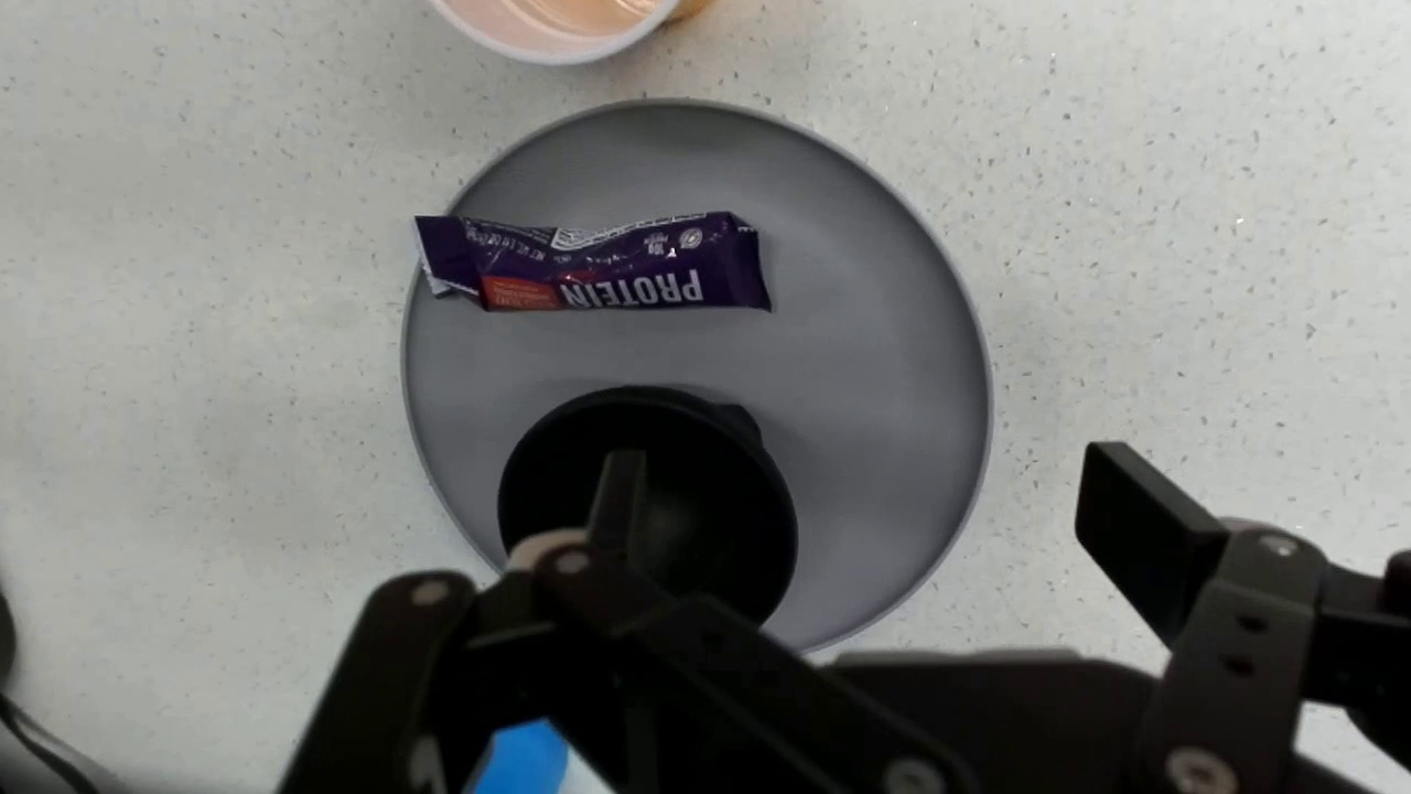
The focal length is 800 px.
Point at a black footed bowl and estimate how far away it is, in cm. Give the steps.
Pixel: (715, 542)
Opposite edges: (517, 445), (796, 528)
Size in pixels = √((796 - 517)² + (528 - 445)²) = 291 px
Physical size ≈ 11.3 cm
Depth = focal length · physical size / size in pixels = 800 · 11.3 / 291 = 31.1 cm
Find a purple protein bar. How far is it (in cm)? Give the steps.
Pixel: (595, 266)
Opposite edges: (423, 261), (760, 261)
Size in pixels = 760 - 423 = 337 px
Physical size ≈ 14.4 cm
Depth = focal length · physical size / size in pixels = 800 · 14.4 / 337 = 34.2 cm
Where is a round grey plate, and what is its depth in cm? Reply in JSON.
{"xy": [882, 364], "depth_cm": 34.3}
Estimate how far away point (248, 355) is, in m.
0.41
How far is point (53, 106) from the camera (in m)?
0.38
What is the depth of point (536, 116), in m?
0.34
